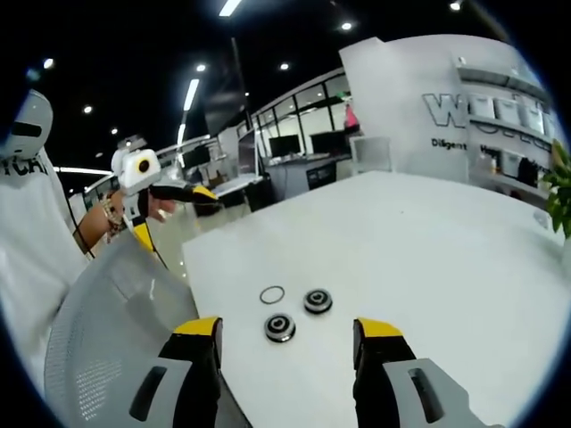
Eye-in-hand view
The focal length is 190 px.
How far is the spot at pixel (415, 144) from where the picture was taken, in meters?
Answer: 1.83
Estimate depth: the spot at pixel (288, 121). (Unit: meters)
Answer: 4.11
How far do you reckon the spot at pixel (325, 141) is from the spot at pixel (287, 94), in meters?
Answer: 1.53
How far is the spot at pixel (325, 141) from where the picture was taken, in meters?
Answer: 3.28
If you measured straight from the spot at pixel (415, 144) to the spot at pixel (288, 292) with a ruler, what would you get, in meters?
Answer: 2.51
Say which is more distant from the camera: the spot at pixel (288, 292) or the spot at pixel (220, 240).
Answer: spot at pixel (220, 240)
